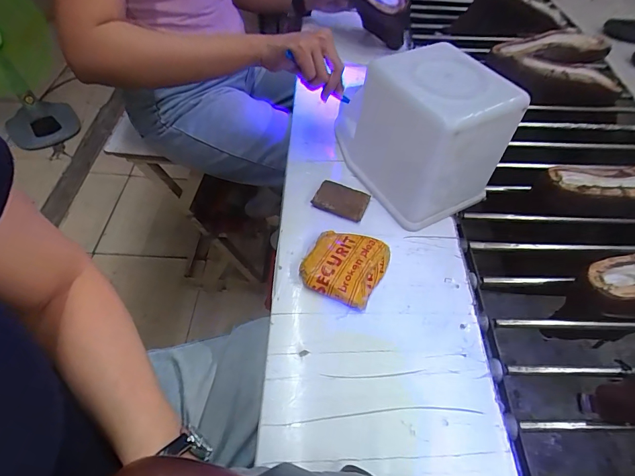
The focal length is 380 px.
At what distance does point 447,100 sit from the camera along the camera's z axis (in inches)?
15.74

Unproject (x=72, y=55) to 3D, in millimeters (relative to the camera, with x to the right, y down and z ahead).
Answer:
(-332, -247, 516)

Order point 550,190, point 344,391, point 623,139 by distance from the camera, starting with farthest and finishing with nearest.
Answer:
point 623,139 > point 550,190 > point 344,391

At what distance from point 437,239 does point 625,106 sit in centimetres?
62.1

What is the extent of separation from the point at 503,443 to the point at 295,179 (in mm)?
389

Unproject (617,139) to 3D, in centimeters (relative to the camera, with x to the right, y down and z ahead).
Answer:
(56.7, -18.6, 71.8)

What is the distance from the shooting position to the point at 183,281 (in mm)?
1331

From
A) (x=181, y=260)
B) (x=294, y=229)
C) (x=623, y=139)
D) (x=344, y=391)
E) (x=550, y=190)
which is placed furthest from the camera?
(x=181, y=260)

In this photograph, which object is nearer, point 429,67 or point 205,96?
point 429,67

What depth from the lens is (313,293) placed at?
0.437 metres

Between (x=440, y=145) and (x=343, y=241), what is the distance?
0.153 meters

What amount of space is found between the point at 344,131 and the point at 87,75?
0.366m

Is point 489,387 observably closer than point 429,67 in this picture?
Yes

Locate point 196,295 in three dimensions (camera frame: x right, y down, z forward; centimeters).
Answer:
(-42.3, 20.0, 132.8)

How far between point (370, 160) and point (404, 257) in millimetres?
140

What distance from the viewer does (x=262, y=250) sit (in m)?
1.497

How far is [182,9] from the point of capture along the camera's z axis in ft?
2.199

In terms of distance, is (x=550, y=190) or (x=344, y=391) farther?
(x=550, y=190)

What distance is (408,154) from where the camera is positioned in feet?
1.443

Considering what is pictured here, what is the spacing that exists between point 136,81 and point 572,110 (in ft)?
2.592

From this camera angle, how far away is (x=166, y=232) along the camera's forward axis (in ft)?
5.641

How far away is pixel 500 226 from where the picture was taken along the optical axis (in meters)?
0.615

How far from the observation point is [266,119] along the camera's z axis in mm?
734
